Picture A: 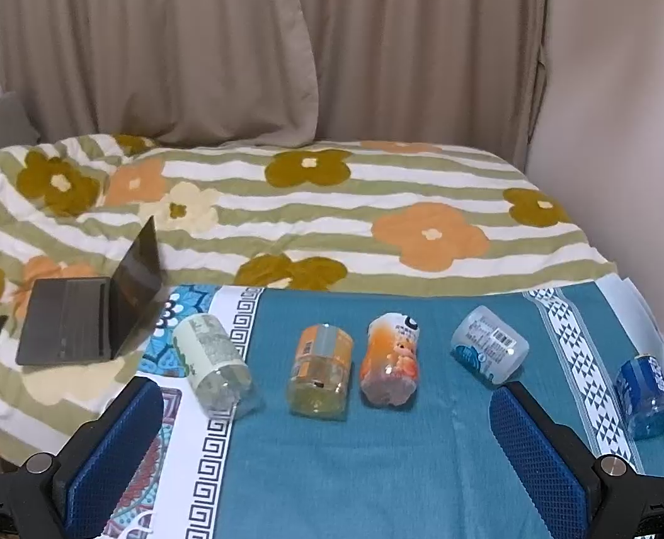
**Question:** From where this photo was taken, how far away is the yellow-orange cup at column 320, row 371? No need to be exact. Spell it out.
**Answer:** Fourteen inches.

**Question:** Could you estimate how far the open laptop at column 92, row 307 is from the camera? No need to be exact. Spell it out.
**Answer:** Twenty-nine inches.

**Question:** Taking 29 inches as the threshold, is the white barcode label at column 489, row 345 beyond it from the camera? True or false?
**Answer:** False.

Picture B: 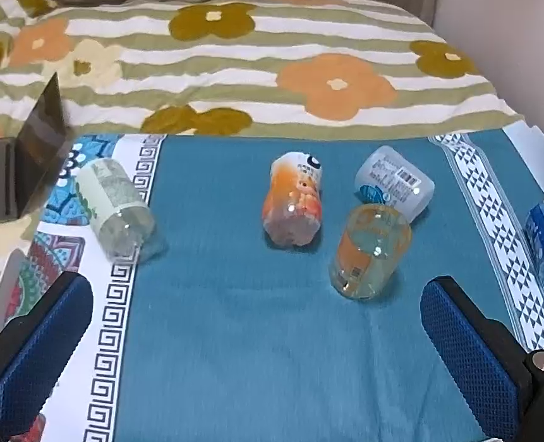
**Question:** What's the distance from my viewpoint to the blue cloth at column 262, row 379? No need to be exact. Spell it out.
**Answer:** Thirteen inches.

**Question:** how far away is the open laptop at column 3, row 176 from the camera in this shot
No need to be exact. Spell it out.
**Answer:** Twenty-seven inches.

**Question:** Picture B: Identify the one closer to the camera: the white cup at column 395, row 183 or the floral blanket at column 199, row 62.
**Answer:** The white cup.

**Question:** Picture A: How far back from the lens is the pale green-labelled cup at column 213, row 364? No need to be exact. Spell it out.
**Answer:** Fourteen inches.

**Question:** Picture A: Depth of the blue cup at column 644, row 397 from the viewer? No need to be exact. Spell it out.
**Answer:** Thirteen inches.

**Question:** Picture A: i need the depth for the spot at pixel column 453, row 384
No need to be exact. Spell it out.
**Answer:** Sixteen inches.

